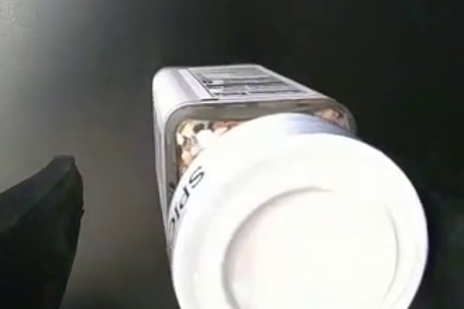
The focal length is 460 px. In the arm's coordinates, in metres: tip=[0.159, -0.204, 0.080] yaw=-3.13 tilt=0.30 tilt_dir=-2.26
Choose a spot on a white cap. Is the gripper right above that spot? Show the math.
White cap: pixel (299, 256)
Going straight down, the gripper lands at: (225, 180)
Gap right in the picture ≈ 0.003 m
Gap up in the picture ≈ -0.003 m
Picture right, in the arm's axes = (cos(yaw), sin(yaw)) = (cos(-3.13), sin(-3.13)) = (-1.000, -0.012)
Picture up, in the arm's axes = (-sin(yaw), cos(yaw)) = (0.012, -1.000)
Move = gap right · picture right + gap up · picture up = 0.003 · (-1.000, -0.012) + (-0.003) · (0.012, -1.000) = (-0.003, 0.003) m
New position = tip + move = (0.159, -0.204) + (-0.003, 0.003) = (0.156, -0.201) m
Length of the move = √((-0.003)² + 0.003²) = 0.004 m
Lined up (within 0.02 m)? 0.004 < 0.02, so yes
